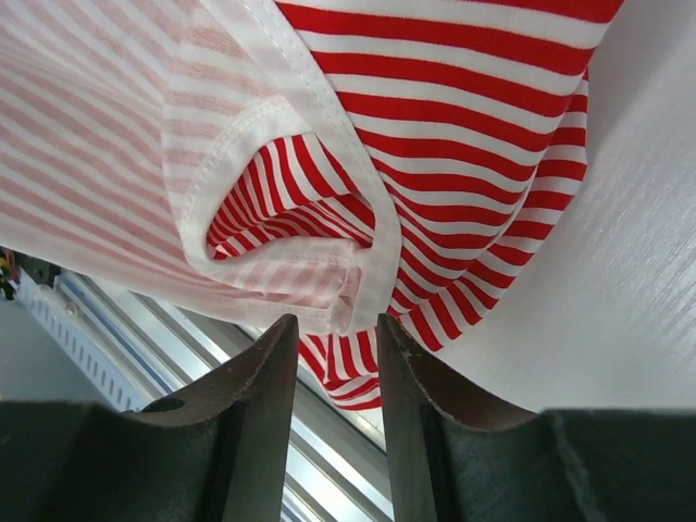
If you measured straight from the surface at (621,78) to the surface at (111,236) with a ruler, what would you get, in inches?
Close to 7.3in.
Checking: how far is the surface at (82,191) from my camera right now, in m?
It's about 0.162m away.
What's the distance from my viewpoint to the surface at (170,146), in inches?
The depth is 5.2in.
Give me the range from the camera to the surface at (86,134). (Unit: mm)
It's 157mm away.
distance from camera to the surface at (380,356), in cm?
The surface at (380,356) sits about 13.8cm away.
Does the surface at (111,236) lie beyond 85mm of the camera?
Yes
